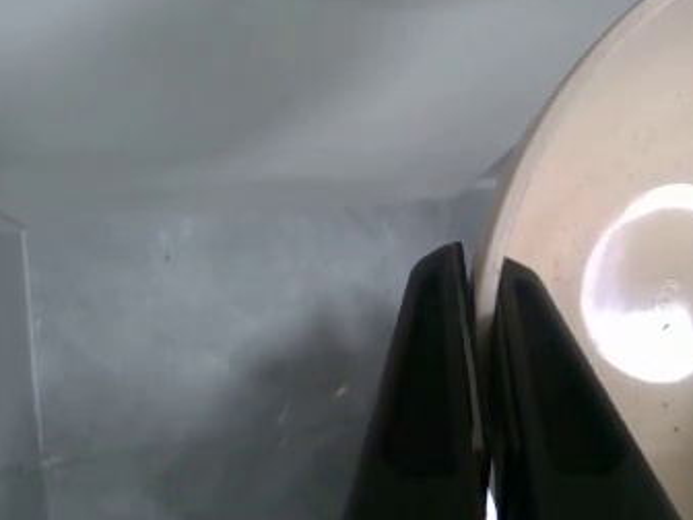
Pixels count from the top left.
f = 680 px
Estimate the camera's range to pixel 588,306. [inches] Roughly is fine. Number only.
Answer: 6
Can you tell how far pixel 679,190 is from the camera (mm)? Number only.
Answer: 159
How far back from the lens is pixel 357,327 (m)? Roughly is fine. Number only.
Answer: 0.73
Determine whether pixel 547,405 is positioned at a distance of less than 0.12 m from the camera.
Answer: yes
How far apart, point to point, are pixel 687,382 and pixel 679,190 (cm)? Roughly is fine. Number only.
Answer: 5
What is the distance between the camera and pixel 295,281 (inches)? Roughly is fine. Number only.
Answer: 28
